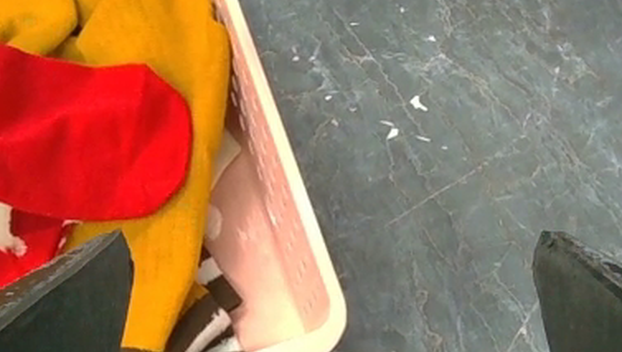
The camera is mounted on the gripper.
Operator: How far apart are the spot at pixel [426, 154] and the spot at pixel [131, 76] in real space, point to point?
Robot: I get 16.7cm.
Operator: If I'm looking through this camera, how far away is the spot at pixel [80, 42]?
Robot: Estimated at 36.0cm.
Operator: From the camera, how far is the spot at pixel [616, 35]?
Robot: Roughly 44.1cm.
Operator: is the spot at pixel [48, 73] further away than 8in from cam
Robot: Yes
